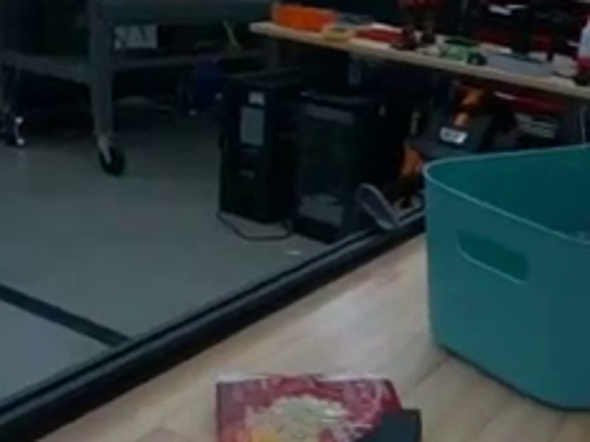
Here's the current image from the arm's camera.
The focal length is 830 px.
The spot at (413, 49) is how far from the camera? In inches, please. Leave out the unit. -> 116.3
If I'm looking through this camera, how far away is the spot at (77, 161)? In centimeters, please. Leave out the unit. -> 392.5
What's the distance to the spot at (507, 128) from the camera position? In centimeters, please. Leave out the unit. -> 285.2
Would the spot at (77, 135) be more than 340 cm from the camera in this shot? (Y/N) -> Y.
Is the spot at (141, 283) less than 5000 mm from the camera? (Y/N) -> Y.
